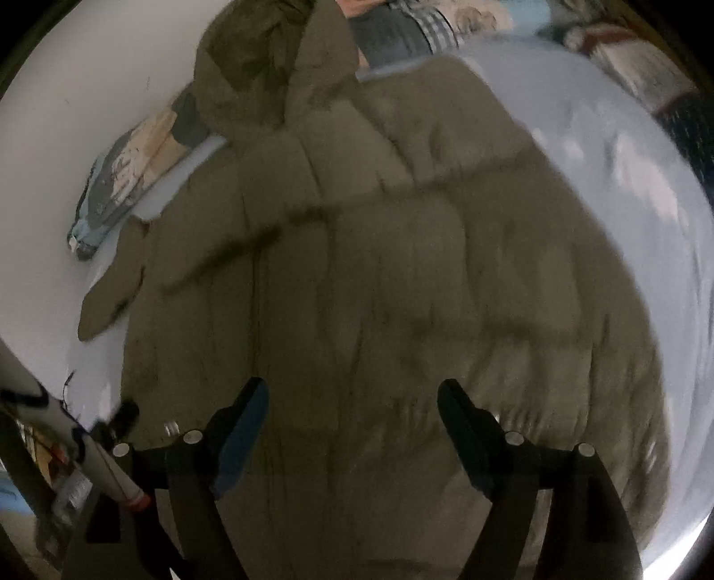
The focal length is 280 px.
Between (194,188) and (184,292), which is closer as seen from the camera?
(184,292)

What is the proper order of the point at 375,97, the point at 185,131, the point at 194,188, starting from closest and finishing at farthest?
1. the point at 375,97
2. the point at 194,188
3. the point at 185,131

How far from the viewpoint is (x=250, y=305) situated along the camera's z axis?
19.3 centimetres

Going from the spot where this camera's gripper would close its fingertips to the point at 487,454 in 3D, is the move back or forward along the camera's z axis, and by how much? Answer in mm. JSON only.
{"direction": "back", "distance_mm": 66}

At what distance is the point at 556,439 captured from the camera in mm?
100

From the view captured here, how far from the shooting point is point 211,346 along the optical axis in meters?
0.195

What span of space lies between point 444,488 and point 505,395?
0.189ft

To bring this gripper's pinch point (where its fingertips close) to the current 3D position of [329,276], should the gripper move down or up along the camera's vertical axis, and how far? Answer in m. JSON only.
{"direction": "up", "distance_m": 0.056}

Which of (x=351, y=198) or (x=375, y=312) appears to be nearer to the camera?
(x=375, y=312)

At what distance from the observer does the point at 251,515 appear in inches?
5.48

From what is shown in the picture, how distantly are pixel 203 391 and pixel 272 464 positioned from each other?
8.3 cm

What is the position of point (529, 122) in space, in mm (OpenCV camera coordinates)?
(201, -210, 206)

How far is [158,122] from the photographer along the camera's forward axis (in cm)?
45.8

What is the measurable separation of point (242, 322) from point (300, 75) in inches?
13.53

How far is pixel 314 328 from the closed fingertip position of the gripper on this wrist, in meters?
0.050

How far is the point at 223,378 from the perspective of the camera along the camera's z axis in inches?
7.11

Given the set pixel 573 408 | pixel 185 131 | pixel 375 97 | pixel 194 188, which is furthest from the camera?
pixel 185 131

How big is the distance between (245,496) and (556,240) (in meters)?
0.265

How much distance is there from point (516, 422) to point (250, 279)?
0.201m

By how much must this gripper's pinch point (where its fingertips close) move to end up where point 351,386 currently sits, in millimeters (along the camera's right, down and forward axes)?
(-1, 7, 19)

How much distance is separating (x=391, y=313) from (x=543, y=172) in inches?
6.46

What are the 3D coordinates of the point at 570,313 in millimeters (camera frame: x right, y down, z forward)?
(123, 3, 117)

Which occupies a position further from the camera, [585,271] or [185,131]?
[185,131]

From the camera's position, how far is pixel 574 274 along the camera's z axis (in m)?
0.122

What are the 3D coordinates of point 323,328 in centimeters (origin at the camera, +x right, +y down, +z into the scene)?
(-1.7, 1.2, 16.4)

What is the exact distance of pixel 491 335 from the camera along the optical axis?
13.2 cm

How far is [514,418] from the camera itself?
0.371 feet
